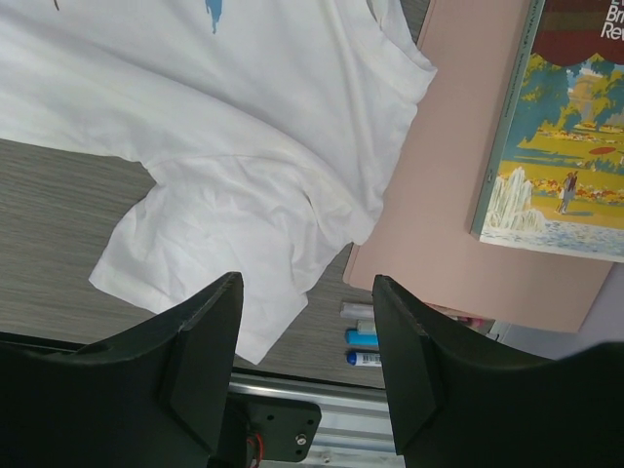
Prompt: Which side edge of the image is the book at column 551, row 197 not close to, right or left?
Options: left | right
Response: left

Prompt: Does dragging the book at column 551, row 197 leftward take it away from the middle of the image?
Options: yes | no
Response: no

